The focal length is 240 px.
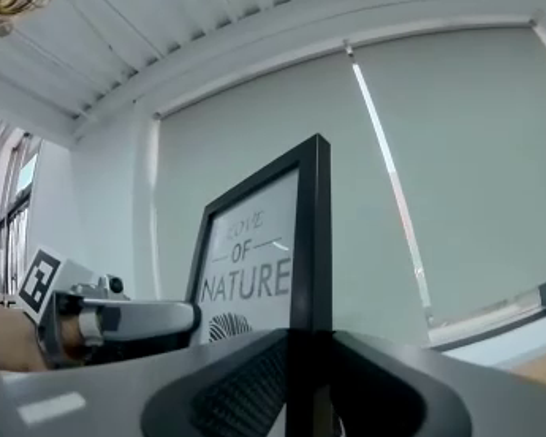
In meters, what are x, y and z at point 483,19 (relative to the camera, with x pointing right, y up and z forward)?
(1.569, 1.575, 1.065)

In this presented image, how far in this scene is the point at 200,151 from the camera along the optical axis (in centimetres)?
178.7

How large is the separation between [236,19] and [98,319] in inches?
84.27

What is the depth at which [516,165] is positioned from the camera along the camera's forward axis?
967 millimetres

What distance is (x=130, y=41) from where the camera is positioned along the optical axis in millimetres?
1567

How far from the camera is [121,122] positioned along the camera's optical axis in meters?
2.030

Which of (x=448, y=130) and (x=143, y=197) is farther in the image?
(x=143, y=197)

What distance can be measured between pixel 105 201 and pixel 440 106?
2.668 meters

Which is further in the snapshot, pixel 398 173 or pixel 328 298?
pixel 398 173

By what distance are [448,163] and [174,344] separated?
4.951ft

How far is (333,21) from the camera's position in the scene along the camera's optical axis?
1403 millimetres

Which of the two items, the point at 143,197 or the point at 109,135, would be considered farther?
the point at 109,135

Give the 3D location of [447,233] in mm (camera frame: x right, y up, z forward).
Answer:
(939, -88, 1084)

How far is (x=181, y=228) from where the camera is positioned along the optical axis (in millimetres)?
1714

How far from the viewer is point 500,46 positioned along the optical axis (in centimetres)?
106.2

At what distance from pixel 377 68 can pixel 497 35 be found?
1.141 m

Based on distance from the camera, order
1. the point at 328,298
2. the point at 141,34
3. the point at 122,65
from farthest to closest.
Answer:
the point at 122,65, the point at 141,34, the point at 328,298

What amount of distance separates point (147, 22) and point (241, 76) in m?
0.858

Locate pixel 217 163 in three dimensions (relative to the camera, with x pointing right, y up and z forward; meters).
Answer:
(-0.404, 0.391, 1.701)

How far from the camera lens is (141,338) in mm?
168

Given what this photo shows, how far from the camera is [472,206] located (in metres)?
1.049

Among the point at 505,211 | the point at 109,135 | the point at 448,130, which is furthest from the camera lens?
the point at 109,135

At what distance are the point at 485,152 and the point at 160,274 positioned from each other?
2333 mm
